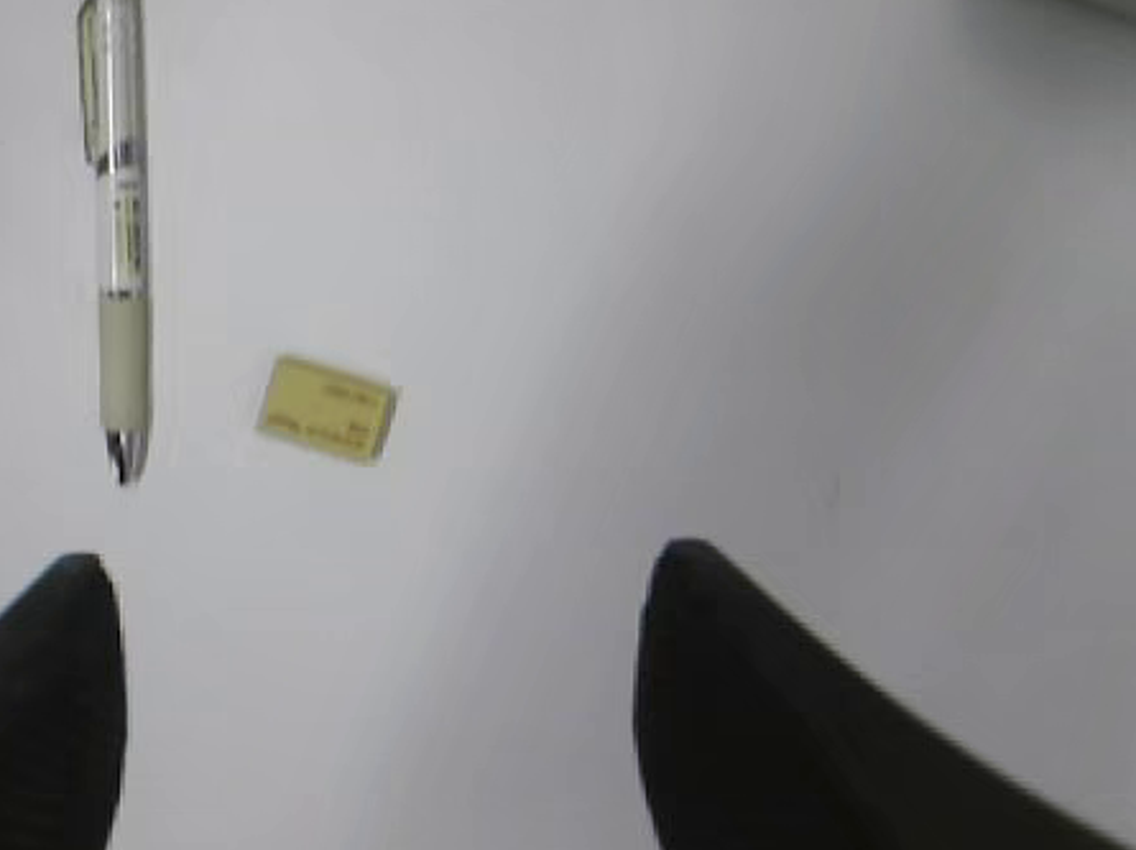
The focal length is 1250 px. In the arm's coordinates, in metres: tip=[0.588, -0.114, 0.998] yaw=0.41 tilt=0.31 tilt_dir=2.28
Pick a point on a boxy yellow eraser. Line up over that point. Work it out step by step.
Boxy yellow eraser: at (330, 412)
Going straight down, the gripper lands at: (443, 369)
Error right in the image ≈ -0.030 m
Error up in the image ≈ -0.011 m
Image right, in the arm's axes = (cos(yaw), sin(yaw)) = (cos(0.41), sin(0.41)) = (0.917, 0.399)
Image up, in the arm's axes = (-sin(yaw), cos(yaw)) = (-0.399, 0.917)
Move = error right × image right + error up × image up = -0.030 × (0.917, 0.399) + (-0.011) × (-0.399, 0.917) = (-0.023, -0.022) m
Goal = tip + move = (0.588, -0.114) + (-0.023, -0.022) = (0.565, -0.136) m
Length of the move = √((-0.023)² + (-0.022)²) = 0.032 m
Already lined up (within 0.02 m)? 0.032 ≥ 0.02, so no
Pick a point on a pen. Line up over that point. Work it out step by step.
Pen: at (111, 16)
Going straight down, the gripper lands at: (443, 369)
Error right in the image ≈ -0.085 m
Error up in the image ≈ 0.090 m
Image right, in the arm's axes = (cos(yaw), sin(yaw)) = (cos(0.41), sin(0.41)) = (0.917, 0.399)
Image up, in the arm's axes = (-sin(yaw), cos(yaw)) = (-0.399, 0.917)
Move = error right × image right + error up × image up = -0.085 × (0.917, 0.399) + 0.090 × (-0.399, 0.917) = (-0.114, 0.049) m
Goal = tip + move = (0.588, -0.114) + (-0.114, 0.049) = (0.474, -0.065) m
Length of the move = √((-0.114)² + 0.049²) = 0.124 m
Already lined up (within 0.02 m)? 0.124 ≥ 0.02, so no
